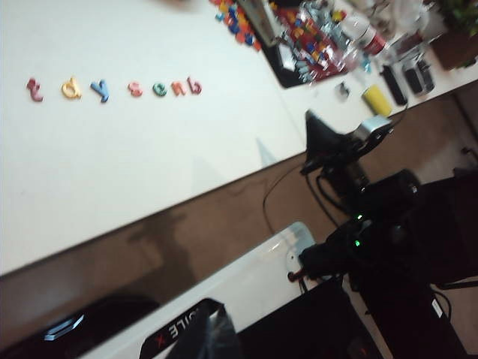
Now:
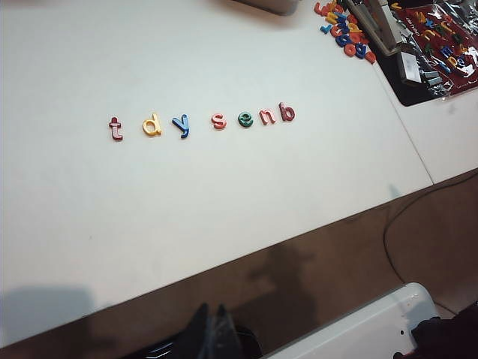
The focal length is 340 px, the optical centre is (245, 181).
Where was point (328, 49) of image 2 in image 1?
[223, 35]
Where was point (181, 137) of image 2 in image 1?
[100, 102]
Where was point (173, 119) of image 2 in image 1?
[92, 84]
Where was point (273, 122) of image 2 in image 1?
[183, 94]
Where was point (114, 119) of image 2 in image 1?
[32, 80]
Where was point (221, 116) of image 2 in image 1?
[138, 85]
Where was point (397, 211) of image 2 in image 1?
[273, 184]
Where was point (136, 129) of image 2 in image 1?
[56, 91]
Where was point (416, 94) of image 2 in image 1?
[291, 79]
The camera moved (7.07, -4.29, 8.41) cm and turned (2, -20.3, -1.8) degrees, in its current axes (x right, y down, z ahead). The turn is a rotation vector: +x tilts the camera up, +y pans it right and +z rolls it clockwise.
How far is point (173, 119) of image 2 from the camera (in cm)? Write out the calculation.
In image 1: (92, 84)
Lens distortion: small
Without the rotation = (92, 84) rotated by (-2, 20.3, 1.8) degrees = (225, 102)
Disparity in x = 225 − 173 = 52 px
Pixels from centre = 225 − 245 = -20 px
Depth = (focal length × move right − pixels from centre × move ahead) ÷ disparity = (340 × 7.07 − (-20) × 8.41) ÷ 52 = (2403.8 − (-168.2)) ÷ 52 = 2572 ÷ 52 = 49.5 cm
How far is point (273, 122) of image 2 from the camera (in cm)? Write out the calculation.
In image 1: (183, 94)
Lens distortion: small
Without the rotation = (183, 94) rotated by (-2, 20.3, 1.8) degrees = (307, 107)
Disparity in x = 307 − 273 = 34 px
Pixels from centre = 307 − 245 = 62 px
Depth = (focal length × move right − pixels from centre × move ahead) ÷ disparity = (340 × 7.07 − 62 × 8.41) ÷ 34 = (2403.8 − 521.42) ÷ 34 = 1882.38 ÷ 34 = 55.4 cm
